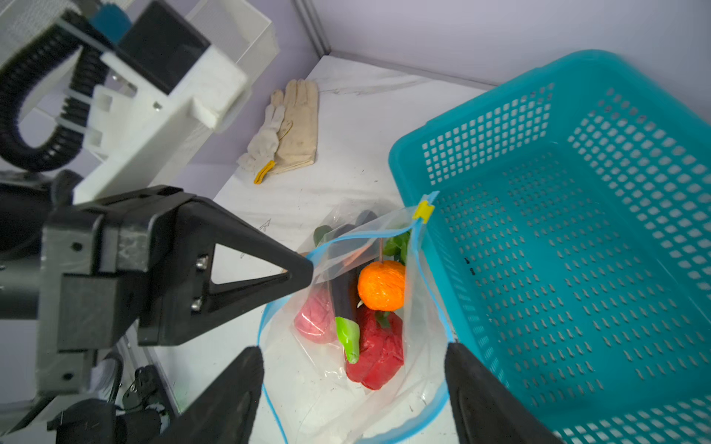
Prompt: Which has the larger distance to the camera, the empty teal perforated basket @ [576, 230] or the yellow slider @ [423, 209]?
A. the yellow slider
B. the empty teal perforated basket
Response: B

Prompt: Determine whether the red pepper @ [378, 346] is positioned at a distance of less than 120 mm from the camera.
A. Yes
B. No
Response: B

Prompt: Distance of the spot at [190, 292] from the lens?
A. 252 mm
B. 124 mm
C. 176 mm
Response: B

Prompt: Could you estimate how far the spot at [403, 26] is from the camera?
A. 102 mm
B. 474 mm
C. 220 mm
Response: B

Prompt: Of the two, the spot at [286, 117] and the spot at [343, 196], which is closest to the camera?
A. the spot at [343, 196]
B. the spot at [286, 117]
Response: A

Prompt: What is the true 3D distance from the spot at [466, 57] to the red pepper @ [378, 346]?
A. 304 mm
B. 465 mm
Response: B

Prompt: I want the one farther from the camera, the spot at [395, 342] or the spot at [84, 308].
A. the spot at [395, 342]
B. the spot at [84, 308]
Response: A

